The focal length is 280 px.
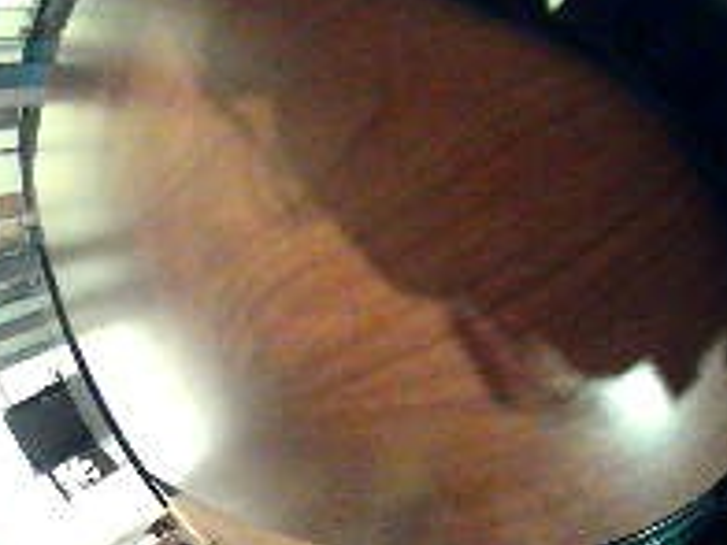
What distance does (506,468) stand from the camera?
0.240 ft

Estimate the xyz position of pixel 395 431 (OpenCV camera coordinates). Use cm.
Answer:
(1.2, 5.3, 8.6)

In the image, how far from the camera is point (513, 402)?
0.225ft

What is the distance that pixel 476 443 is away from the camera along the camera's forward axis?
7.5 centimetres

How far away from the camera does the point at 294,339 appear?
92 mm

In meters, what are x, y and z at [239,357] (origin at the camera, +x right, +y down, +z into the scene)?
(-0.052, 0.037, 0.108)

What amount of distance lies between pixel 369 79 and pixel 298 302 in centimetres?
6.8

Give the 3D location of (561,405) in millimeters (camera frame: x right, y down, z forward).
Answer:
(55, 36, 63)

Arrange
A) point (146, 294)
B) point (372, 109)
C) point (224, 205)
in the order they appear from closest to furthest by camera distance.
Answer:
point (372, 109) → point (224, 205) → point (146, 294)

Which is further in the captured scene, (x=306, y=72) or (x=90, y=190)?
(x=90, y=190)

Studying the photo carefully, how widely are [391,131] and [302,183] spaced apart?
2.9 cm

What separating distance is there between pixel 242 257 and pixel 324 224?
0.120 ft

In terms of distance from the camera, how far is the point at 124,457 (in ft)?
1.606

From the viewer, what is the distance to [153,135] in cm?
9.9

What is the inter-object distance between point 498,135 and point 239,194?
3.12 inches

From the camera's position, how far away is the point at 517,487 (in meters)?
0.073

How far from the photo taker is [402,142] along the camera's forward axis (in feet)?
0.210

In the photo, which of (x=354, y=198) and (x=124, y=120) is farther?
(x=124, y=120)

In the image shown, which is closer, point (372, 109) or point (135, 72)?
point (372, 109)

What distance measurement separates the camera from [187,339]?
0.404ft

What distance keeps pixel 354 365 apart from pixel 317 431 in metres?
0.041

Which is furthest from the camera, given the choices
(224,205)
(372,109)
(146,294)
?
(146,294)

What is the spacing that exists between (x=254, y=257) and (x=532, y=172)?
8.5cm
